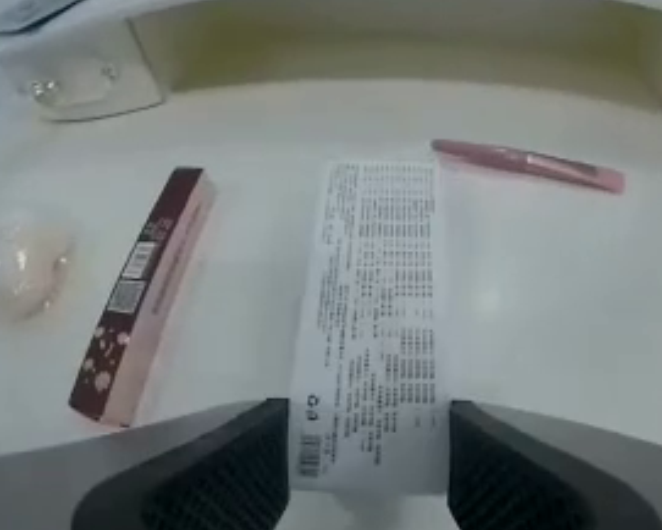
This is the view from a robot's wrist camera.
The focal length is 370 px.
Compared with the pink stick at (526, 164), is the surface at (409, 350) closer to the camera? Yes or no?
yes
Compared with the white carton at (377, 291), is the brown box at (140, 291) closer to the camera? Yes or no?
no
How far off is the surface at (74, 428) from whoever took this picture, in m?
0.144
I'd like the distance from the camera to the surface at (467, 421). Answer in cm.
9.0
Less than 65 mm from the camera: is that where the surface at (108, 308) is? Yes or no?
no
